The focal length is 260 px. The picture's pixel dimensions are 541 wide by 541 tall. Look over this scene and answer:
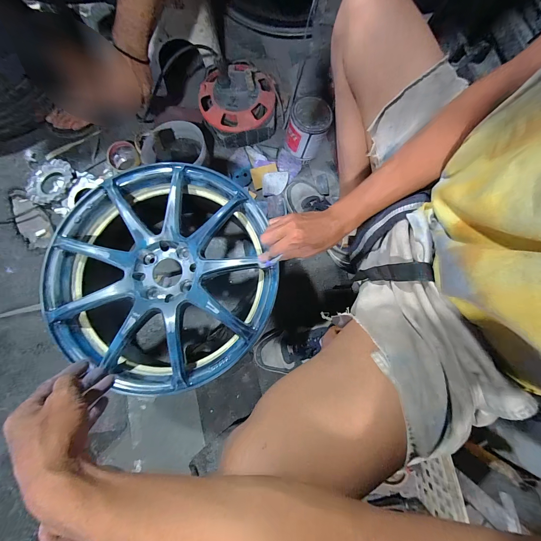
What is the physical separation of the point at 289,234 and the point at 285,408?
0.835ft

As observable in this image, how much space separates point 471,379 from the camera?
12.06 inches

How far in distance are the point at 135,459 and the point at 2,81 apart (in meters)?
0.941

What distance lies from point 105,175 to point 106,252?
0.358 meters

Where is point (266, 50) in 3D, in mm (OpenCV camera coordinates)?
(-14, -699, 837)

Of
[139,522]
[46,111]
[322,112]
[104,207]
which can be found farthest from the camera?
[46,111]

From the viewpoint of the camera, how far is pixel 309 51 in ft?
2.171

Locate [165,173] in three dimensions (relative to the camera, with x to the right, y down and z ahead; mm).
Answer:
(-215, -199, 539)

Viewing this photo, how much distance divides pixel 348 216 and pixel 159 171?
390 millimetres

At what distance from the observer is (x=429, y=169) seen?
349 millimetres

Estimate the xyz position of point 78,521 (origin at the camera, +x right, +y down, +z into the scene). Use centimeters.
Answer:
(-12.8, 16.8, 17.5)

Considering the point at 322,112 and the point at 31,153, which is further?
the point at 31,153

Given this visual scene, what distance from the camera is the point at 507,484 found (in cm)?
42.3

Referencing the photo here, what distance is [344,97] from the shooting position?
0.469 meters

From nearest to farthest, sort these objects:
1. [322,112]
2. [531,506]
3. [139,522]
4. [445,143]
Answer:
[139,522], [445,143], [531,506], [322,112]

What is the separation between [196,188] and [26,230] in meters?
0.530

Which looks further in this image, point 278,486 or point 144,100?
point 144,100

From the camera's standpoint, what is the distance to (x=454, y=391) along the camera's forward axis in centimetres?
29.7

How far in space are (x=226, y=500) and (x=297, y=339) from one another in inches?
16.80

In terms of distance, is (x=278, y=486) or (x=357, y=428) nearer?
(x=278, y=486)

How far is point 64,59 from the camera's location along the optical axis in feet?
2.143

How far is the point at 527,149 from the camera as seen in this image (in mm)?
215

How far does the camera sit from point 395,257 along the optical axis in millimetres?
369
